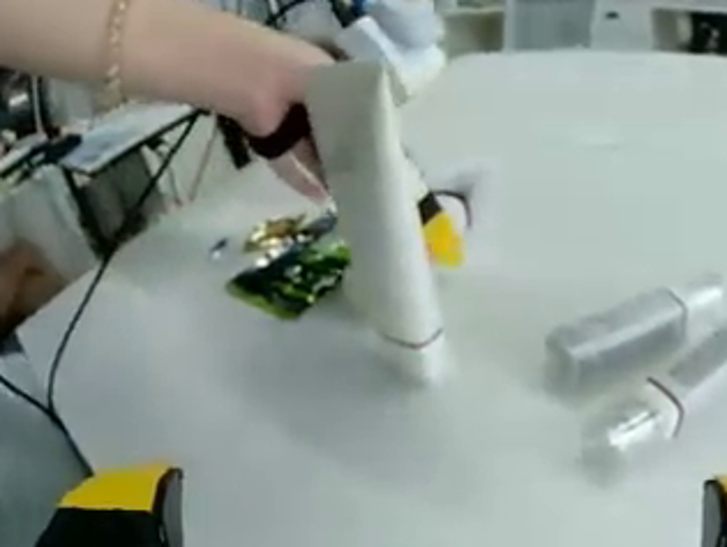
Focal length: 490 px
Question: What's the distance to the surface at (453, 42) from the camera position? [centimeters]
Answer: 250.5 centimeters, roughly.

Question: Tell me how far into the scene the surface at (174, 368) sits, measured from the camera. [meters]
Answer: 0.373 meters from the camera.

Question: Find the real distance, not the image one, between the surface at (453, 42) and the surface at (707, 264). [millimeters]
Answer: Roughly 2572 millimeters.

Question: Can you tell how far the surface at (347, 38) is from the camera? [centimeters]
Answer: The surface at (347, 38) sits about 27.4 centimeters away.

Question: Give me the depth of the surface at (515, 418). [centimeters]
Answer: The depth is 25.1 centimeters.

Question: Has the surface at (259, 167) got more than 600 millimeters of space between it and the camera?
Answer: yes

